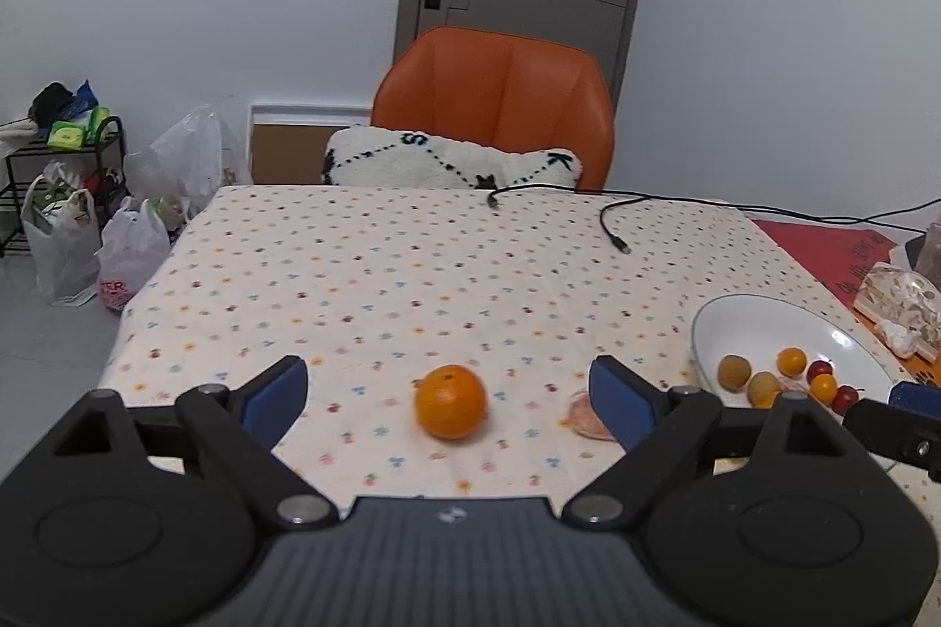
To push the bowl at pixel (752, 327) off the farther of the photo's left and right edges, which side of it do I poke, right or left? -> right
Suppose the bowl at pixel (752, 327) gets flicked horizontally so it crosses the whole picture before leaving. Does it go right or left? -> left
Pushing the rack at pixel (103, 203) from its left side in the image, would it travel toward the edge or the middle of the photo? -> the middle
